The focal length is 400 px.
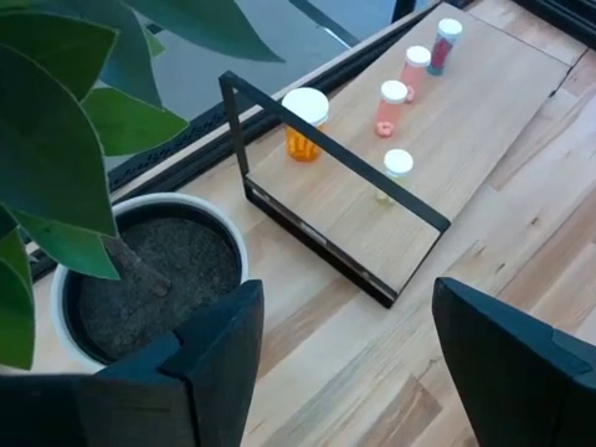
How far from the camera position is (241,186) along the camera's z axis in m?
0.475

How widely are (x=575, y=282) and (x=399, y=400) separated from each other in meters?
0.235

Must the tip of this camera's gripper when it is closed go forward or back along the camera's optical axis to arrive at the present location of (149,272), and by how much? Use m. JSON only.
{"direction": "forward", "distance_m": 0.157}

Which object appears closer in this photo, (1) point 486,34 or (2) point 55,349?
(2) point 55,349

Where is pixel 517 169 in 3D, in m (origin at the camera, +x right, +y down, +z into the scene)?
(0.272, -0.067, 0.488)

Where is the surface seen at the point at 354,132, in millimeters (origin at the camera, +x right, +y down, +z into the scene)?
(65, -104, 456)

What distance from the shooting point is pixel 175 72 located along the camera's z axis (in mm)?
1735

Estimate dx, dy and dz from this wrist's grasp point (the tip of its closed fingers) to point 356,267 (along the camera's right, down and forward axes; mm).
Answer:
(43, 23, 280)

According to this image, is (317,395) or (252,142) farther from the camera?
(252,142)

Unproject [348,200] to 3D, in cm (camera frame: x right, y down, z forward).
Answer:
(5.2, -2.4, 41.5)

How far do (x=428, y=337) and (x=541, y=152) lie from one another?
29.4 cm

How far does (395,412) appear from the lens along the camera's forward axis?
1.187 ft

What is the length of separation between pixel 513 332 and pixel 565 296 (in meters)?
0.424

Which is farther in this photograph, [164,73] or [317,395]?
[164,73]

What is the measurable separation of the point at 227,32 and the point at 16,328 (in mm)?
75

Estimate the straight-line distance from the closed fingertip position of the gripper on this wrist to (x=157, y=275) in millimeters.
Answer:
202

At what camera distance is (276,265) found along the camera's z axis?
42.9 centimetres

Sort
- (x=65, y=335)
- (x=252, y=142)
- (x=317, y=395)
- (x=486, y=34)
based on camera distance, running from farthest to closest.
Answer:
(x=486, y=34), (x=252, y=142), (x=317, y=395), (x=65, y=335)

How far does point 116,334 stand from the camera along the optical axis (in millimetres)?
281

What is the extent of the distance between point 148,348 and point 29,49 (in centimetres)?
5.0

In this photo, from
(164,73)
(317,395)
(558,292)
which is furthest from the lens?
(164,73)

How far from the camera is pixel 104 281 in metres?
0.297

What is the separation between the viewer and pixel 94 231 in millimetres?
64

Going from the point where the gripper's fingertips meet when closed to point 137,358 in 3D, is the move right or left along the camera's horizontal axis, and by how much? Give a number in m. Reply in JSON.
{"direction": "left", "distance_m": 0.040}

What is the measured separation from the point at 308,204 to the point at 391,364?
0.581ft

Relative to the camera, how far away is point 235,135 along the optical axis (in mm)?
373

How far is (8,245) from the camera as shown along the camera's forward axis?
88 mm
